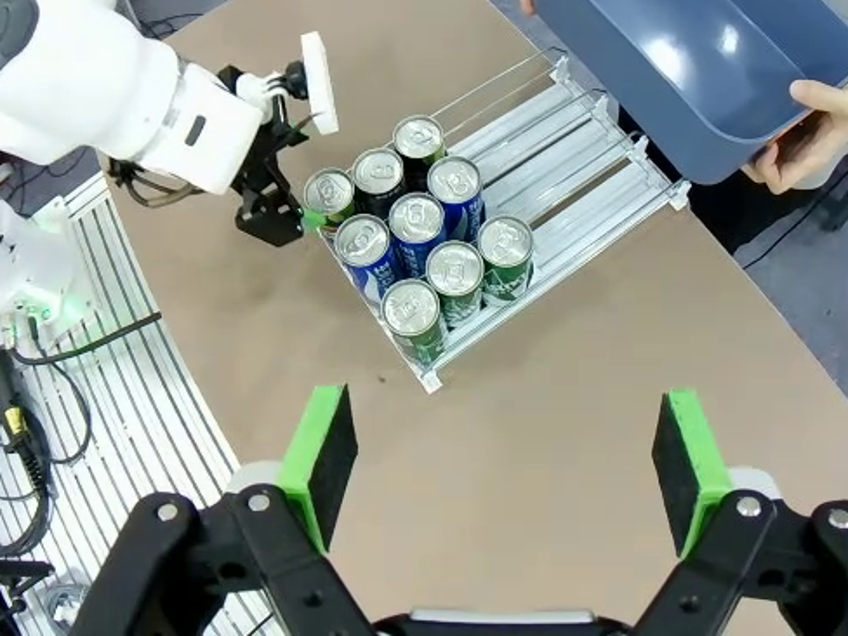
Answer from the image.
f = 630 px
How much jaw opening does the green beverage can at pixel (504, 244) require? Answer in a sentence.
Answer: A gripper closing on the green beverage can at pixel (504, 244) needs an opening of about 4.2 centimetres.
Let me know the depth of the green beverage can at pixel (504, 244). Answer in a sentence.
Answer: In camera coordinates, the green beverage can at pixel (504, 244) has a depth of 56.6 centimetres.
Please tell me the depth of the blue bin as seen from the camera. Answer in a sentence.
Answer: Seen from the camera, the blue bin lies at a depth of 57.8 centimetres.
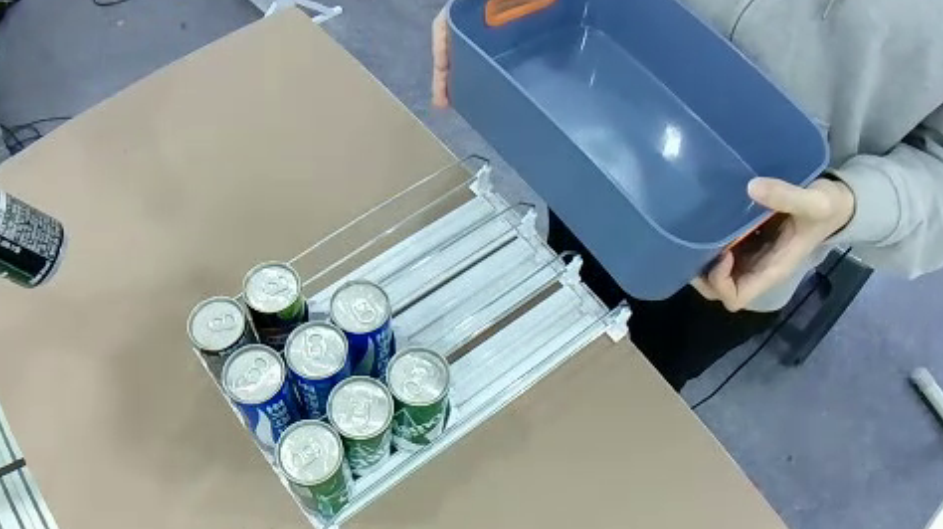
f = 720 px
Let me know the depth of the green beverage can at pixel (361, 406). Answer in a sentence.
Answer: In camera coordinates, the green beverage can at pixel (361, 406) has a depth of 55.5 centimetres.
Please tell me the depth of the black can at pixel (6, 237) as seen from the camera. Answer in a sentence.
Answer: Seen from the camera, the black can at pixel (6, 237) lies at a depth of 40.0 centimetres.
